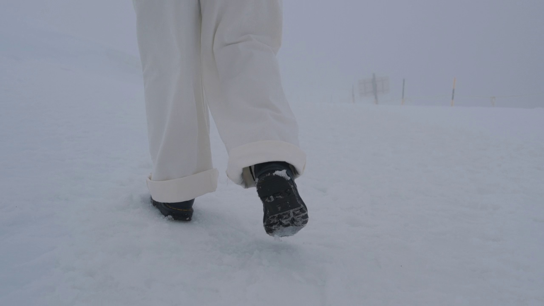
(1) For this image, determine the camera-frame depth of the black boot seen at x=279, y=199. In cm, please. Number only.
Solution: 88.3
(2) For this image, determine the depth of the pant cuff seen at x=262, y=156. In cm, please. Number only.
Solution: 92.2
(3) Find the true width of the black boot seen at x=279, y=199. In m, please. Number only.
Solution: 0.090
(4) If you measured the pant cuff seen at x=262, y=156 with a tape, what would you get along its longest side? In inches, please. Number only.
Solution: 7.9
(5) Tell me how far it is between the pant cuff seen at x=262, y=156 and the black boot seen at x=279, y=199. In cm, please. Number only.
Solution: 11.8
